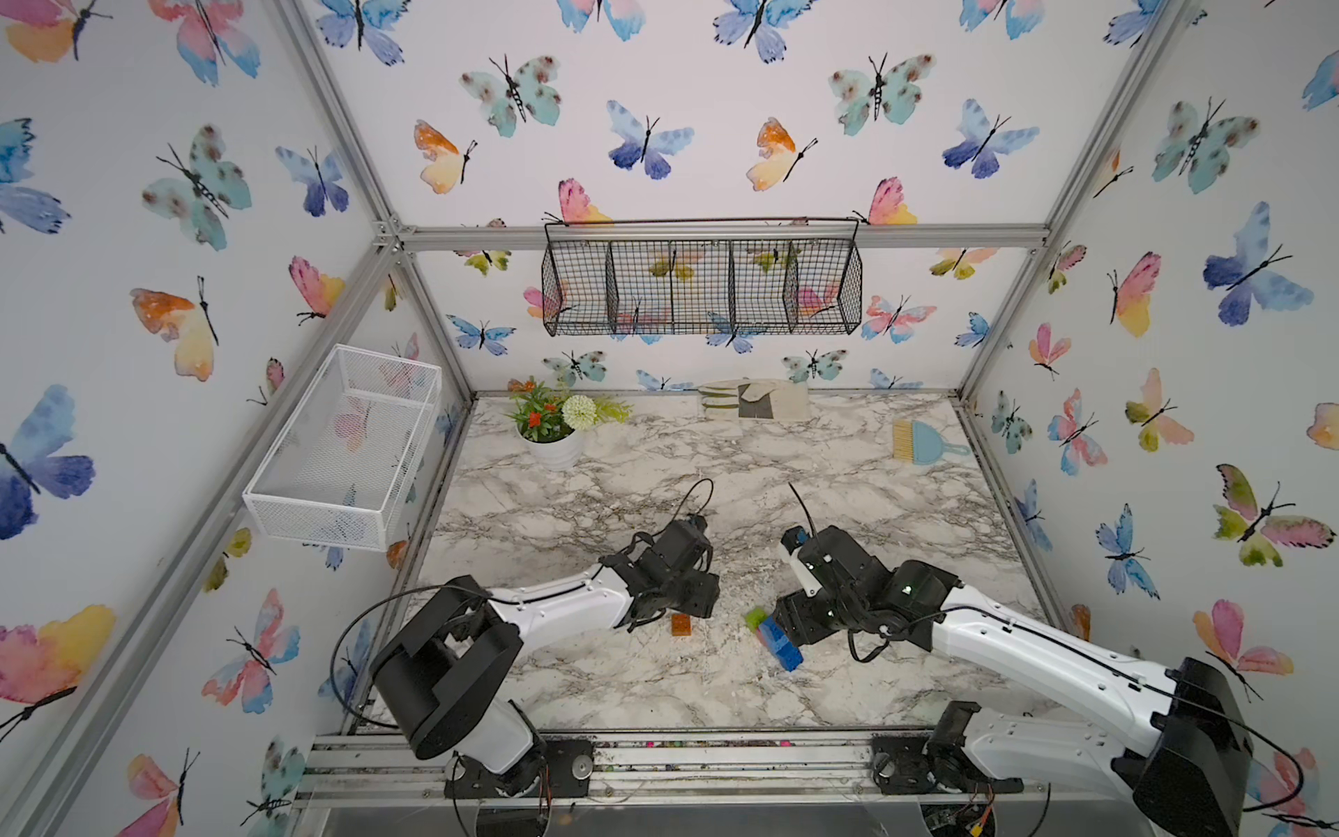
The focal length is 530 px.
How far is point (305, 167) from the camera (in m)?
0.77
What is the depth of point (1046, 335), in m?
1.00
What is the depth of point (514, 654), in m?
0.45
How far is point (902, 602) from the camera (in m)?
0.55
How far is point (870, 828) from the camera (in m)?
0.71
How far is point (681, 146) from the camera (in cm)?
85.9
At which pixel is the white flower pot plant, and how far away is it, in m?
(550, 422), 0.987 m
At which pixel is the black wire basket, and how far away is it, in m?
(615, 275), 0.994 m
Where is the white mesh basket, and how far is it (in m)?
(355, 438), 0.894 m
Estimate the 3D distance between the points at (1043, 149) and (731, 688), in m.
1.00
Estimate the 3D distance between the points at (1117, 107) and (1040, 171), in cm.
12.0
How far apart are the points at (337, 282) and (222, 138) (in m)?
0.23
